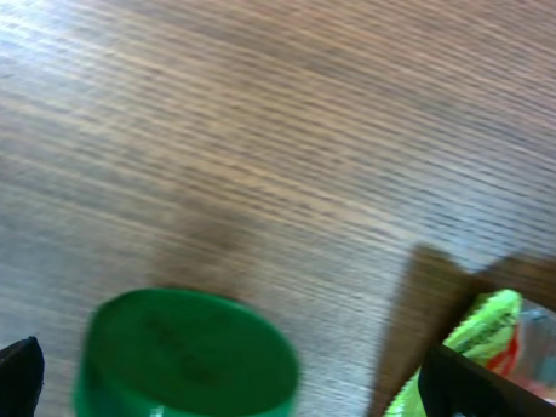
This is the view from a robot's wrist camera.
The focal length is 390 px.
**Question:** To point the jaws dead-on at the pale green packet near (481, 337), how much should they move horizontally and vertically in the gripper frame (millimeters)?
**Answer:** Right by 94 mm, then down by 31 mm

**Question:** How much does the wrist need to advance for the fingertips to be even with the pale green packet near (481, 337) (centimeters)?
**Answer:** 4.3 cm

